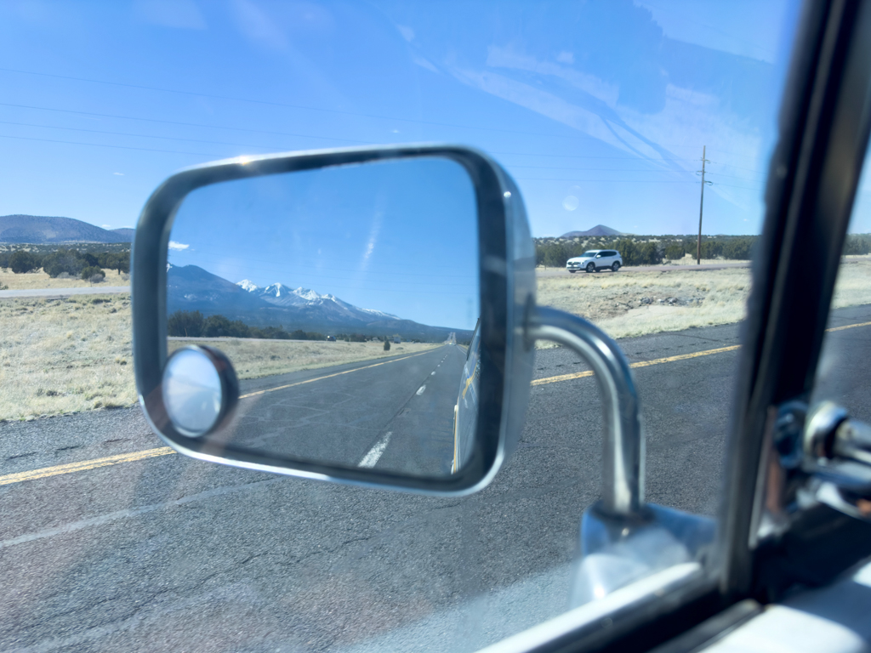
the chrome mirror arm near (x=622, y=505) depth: 39.9 cm
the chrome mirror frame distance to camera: 37.1 cm
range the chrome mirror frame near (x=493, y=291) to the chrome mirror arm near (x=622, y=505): 12.6 cm
